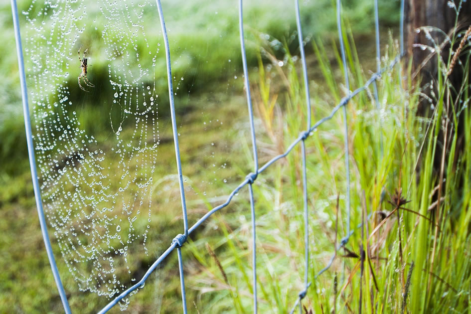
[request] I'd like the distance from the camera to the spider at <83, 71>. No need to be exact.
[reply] The spider at <83, 71> appears at a camera distance of 462mm.
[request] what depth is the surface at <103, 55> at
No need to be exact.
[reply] The camera's distance to the surface at <103, 55> comes out to 485mm.
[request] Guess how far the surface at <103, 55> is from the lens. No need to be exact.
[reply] The surface at <103, 55> is at a depth of 487mm.
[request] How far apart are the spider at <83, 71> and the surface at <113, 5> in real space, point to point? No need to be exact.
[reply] As the crow flies, the spider at <83, 71> to the surface at <113, 5> is 50mm.
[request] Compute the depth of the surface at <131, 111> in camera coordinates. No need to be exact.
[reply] The surface at <131, 111> lies at roughly 471mm from the camera.
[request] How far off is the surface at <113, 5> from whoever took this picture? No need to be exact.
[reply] The surface at <113, 5> lies at roughly 458mm from the camera.
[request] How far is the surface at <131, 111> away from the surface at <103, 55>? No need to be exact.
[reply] From the surface at <131, 111> to the surface at <103, 55> it is 51mm.
